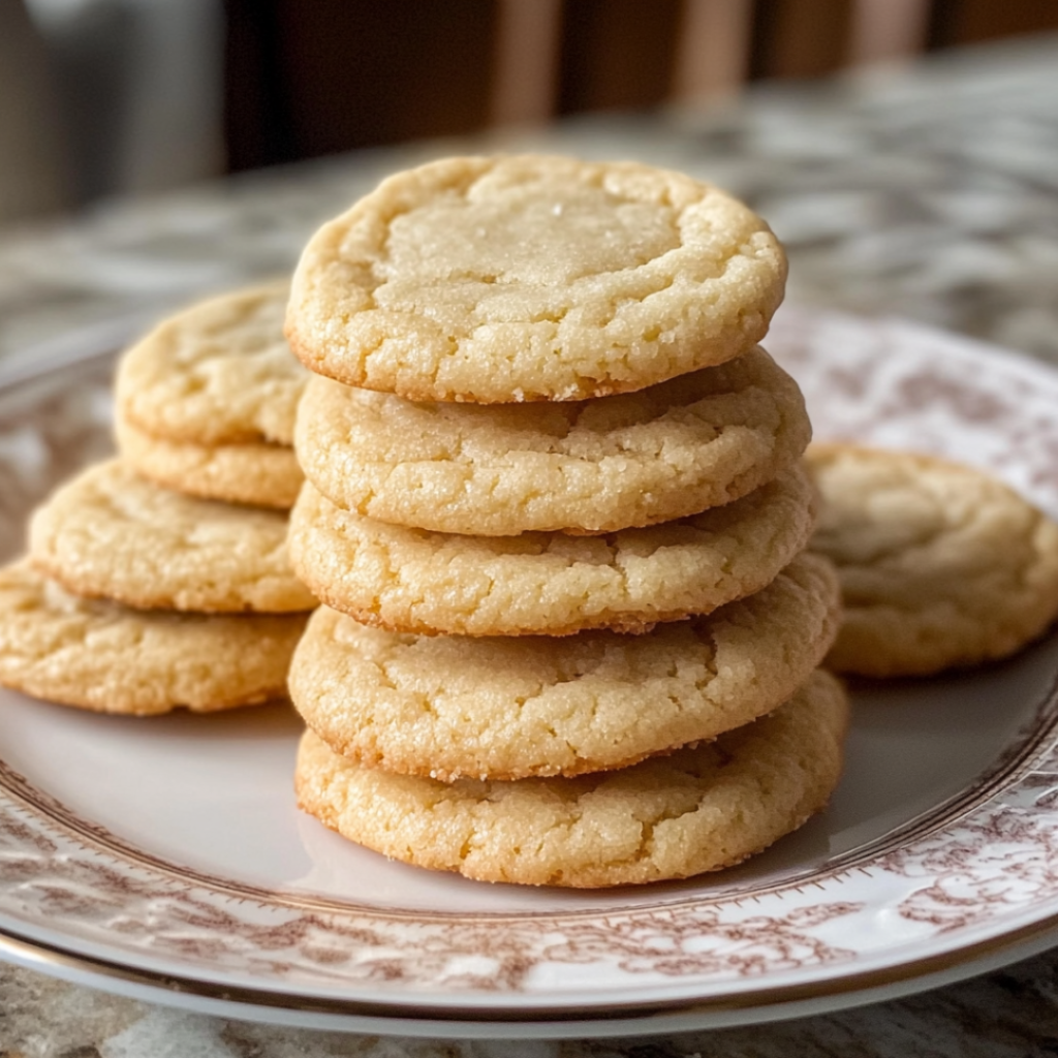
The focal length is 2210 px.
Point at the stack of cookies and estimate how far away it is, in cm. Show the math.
Position in the image: (557, 527)
Endpoints: (515, 157), (599, 881)
Size in the image = √((599 − 515)² + (881 − 157)²) = 729 px
Real size ≈ 9.7 cm
Depth = focal length × real size / size in the image = 2210 × 9.7 / 729 = 29.4 cm
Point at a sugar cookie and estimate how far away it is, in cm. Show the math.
Position in the image: (600, 807)
Endpoints: (304, 807), (837, 778)
Size in the image = √((837 − 304)² + (807 − 778)²) = 534 px
Real size ≈ 7.2 cm
Depth = focal length × real size / size in the image = 2210 × 7.2 / 534 = 29.8 cm
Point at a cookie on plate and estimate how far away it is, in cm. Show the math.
Position in the image: (560, 687)
Endpoints: (306, 716), (827, 649)
Size in the image = √((827 − 306)² + (716 − 649)²) = 525 px
Real size ≈ 7.0 cm
Depth = focal length × real size / size in the image = 2210 × 7.0 / 525 = 29.5 cm
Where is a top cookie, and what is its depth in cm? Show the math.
Position in the image: (532, 281)
Endpoints: (291, 294), (782, 265)
Size in the image = √((782 − 291)² + (294 − 265)²) = 492 px
Real size ≈ 6.5 cm
Depth = focal length × real size / size in the image = 2210 × 6.5 / 492 = 29.2 cm
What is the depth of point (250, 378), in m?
0.347
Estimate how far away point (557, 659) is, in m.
0.296
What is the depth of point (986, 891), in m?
0.280
